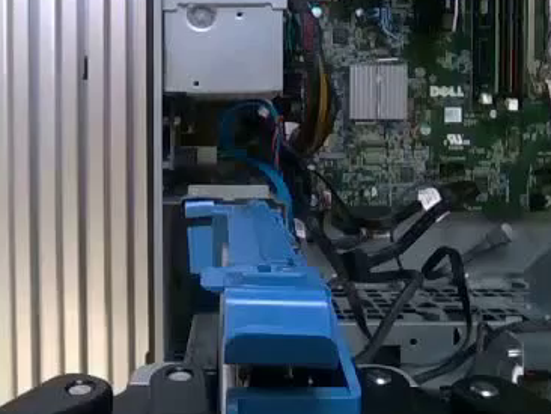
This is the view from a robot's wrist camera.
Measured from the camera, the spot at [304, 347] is 0.112 m away.
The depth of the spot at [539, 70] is 0.465 m.
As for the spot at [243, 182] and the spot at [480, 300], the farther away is the spot at [480, 300].
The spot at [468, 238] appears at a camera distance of 0.492 m.
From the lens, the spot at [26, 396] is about 0.103 m away.
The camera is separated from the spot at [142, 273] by 0.484 m.
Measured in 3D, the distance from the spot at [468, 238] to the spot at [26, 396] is 0.435 m.
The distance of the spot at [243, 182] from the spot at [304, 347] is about 0.277 m.
